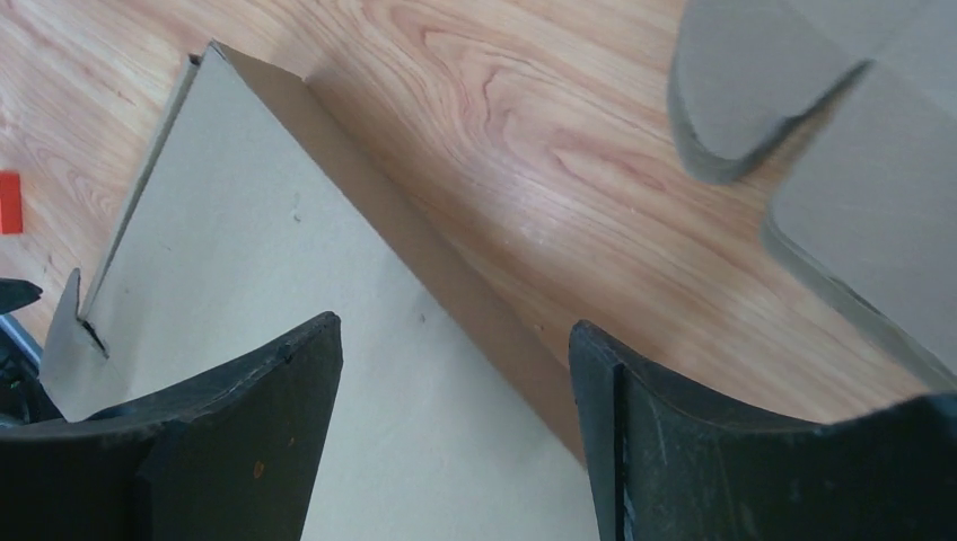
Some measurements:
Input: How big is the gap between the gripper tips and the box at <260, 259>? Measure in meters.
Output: 0.102
